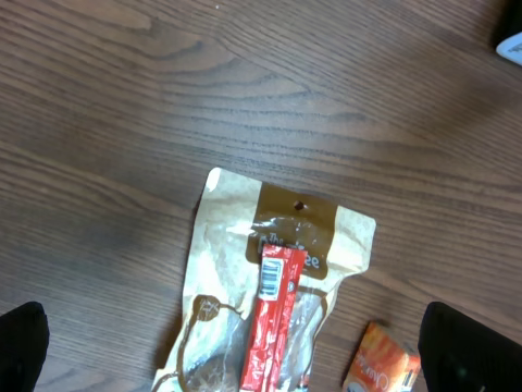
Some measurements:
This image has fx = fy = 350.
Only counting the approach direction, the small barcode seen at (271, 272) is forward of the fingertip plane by 0.14 meters.
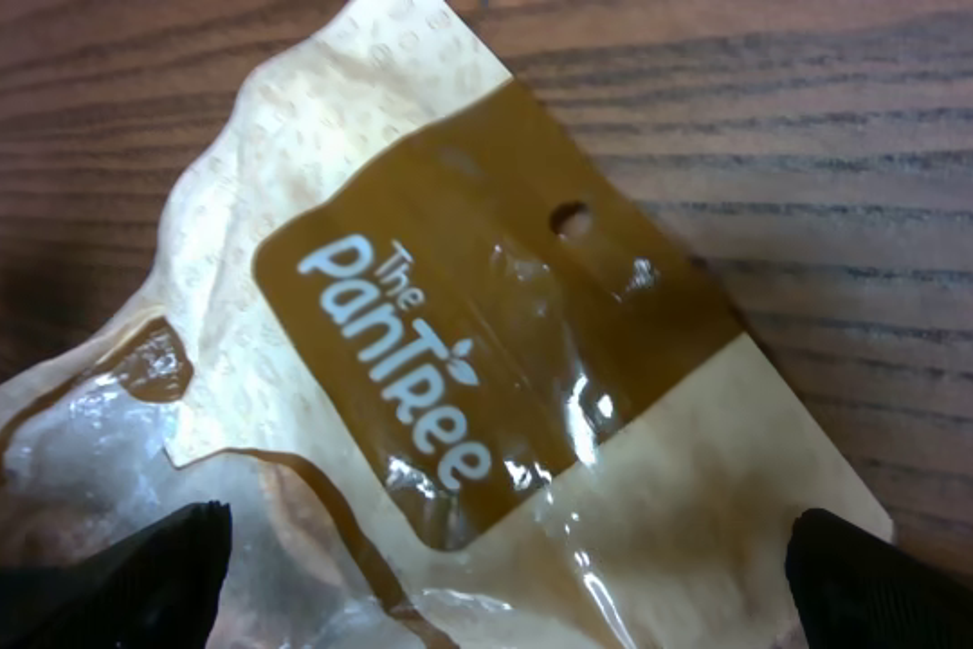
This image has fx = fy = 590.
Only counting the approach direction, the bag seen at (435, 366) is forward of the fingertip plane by 0.03 meters.
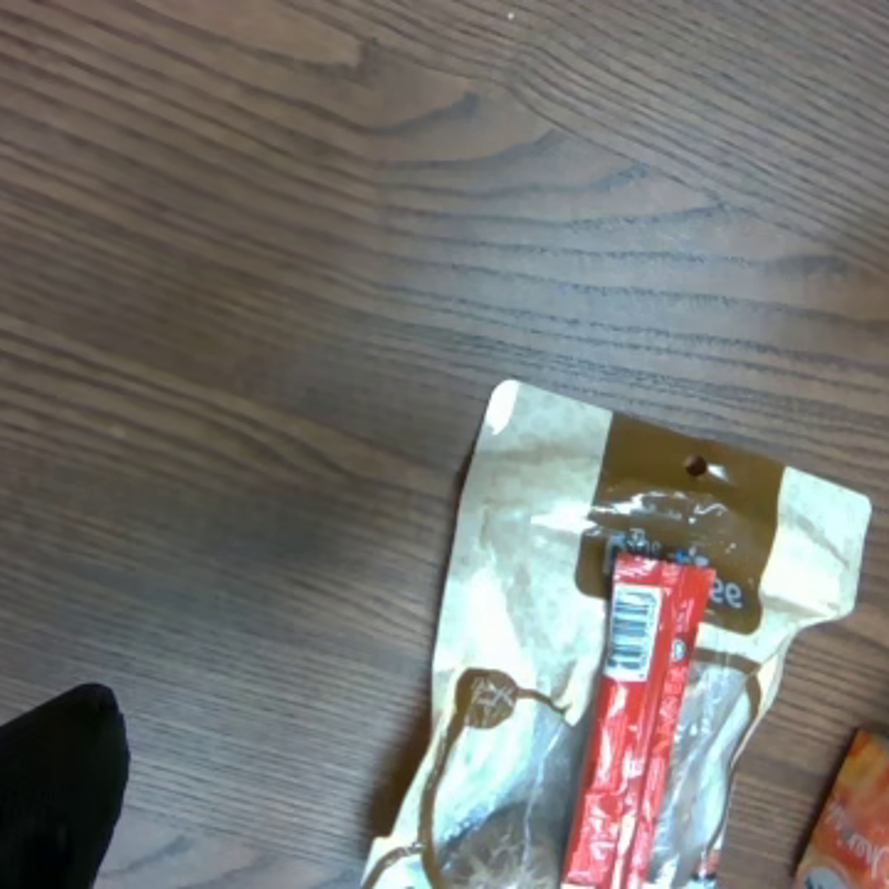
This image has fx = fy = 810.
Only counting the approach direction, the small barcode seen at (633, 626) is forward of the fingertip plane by 0.14 meters.
